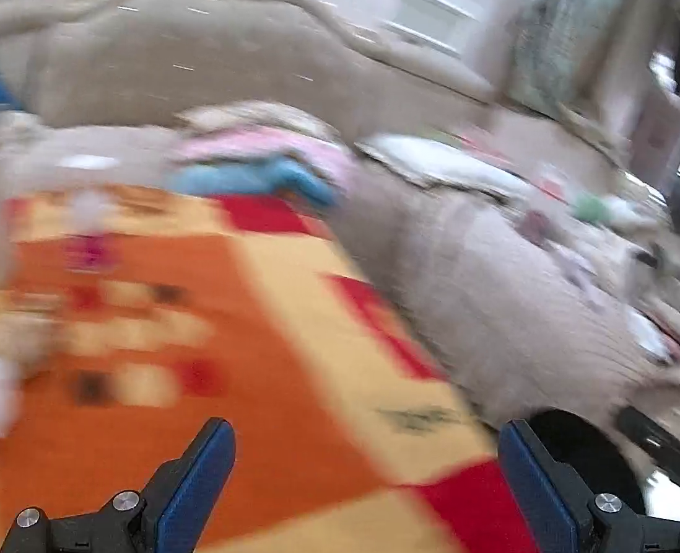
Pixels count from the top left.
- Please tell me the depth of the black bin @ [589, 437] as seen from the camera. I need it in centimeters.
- About 34.8 cm.
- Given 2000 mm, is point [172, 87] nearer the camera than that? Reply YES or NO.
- YES.
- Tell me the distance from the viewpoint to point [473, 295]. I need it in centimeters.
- About 100.8 cm.
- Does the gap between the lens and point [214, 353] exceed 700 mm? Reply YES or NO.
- NO.
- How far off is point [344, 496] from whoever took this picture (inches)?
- About 7.8 in.
